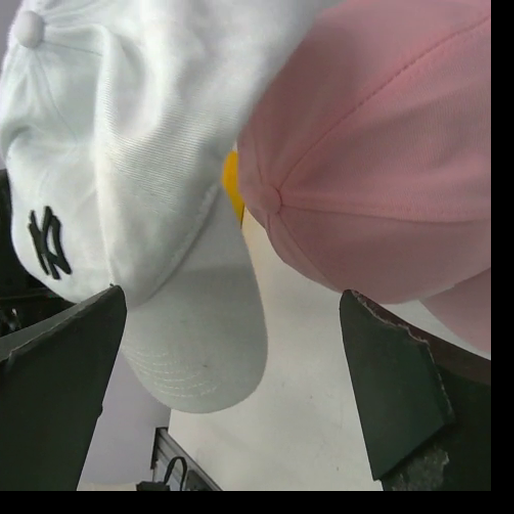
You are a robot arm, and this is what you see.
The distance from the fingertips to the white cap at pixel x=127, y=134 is 7 centimetres.
